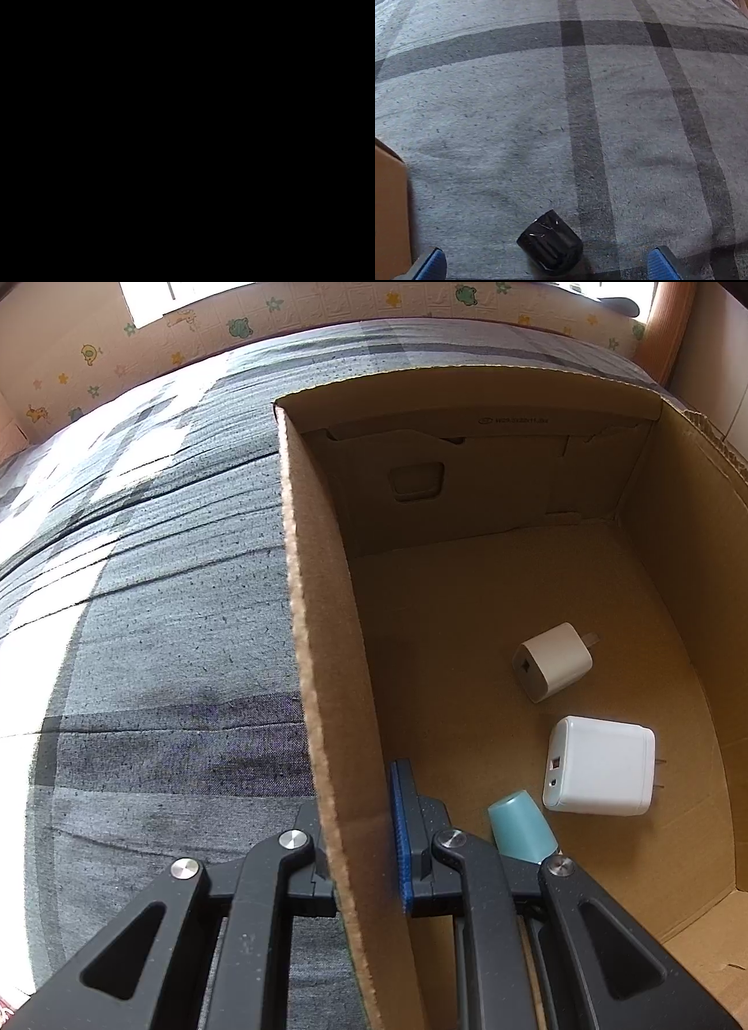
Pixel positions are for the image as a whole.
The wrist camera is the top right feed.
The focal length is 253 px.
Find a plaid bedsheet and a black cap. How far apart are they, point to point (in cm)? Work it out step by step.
Plaid bedsheet: pixel (554, 77), depth: about 25.4 cm
Black cap: pixel (552, 247), depth: about 17.1 cm
Gap in the image plane: about 15.5 cm
Depth gap = 25.4 - 17.1 = 8.3 cm
Distance = sqrt(gap in the image plane^2 + depth gap^2) = sqrt(15.5^2 + 8.3^2) = 17.6 cm
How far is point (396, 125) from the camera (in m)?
0.25
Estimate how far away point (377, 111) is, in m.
0.26
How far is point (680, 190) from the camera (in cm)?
20.0
